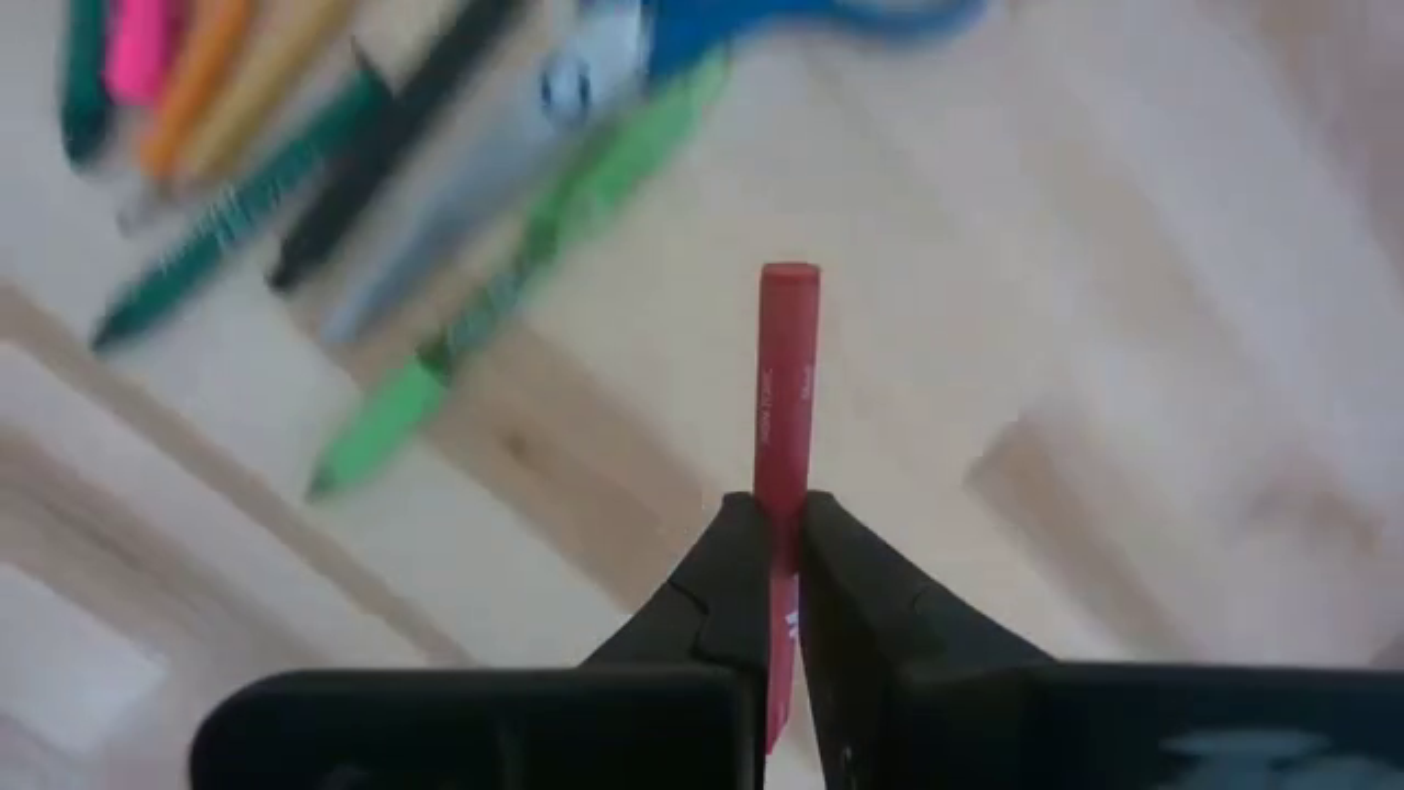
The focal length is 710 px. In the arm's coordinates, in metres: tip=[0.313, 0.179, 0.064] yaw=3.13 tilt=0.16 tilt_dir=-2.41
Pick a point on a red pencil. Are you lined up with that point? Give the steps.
Red pencil: pixel (784, 418)
Going straight down, the gripper lands at: (709, 397)
Gap right in the image ≈ 0.000 m
Gap up in the image ≈ 0.018 m (as if seen from straight overhead; perspective puts the point's pixel below the landing spot)
Image right, in the arm's axes = (cos(yaw), sin(yaw)) = (cos(3.13), sin(3.13)) = (-1.000, 0.012)
Image up, in the arm's axes = (-sin(yaw), cos(yaw)) = (-0.012, -1.000)
Move = gap right × image right + gap up × image up = 0.000 × (-1.000, 0.012) + 0.018 × (-0.012, -1.000) = (0.000, -0.018) m
Goal = tip + move = (0.313, 0.179) + (0.000, -0.018) = (0.313, 0.161) m
Length of the move = √(0.000² + (-0.018)²) = 0.018 m
Lined up (within 0.02 m)? 0.018 < 0.02, so yes
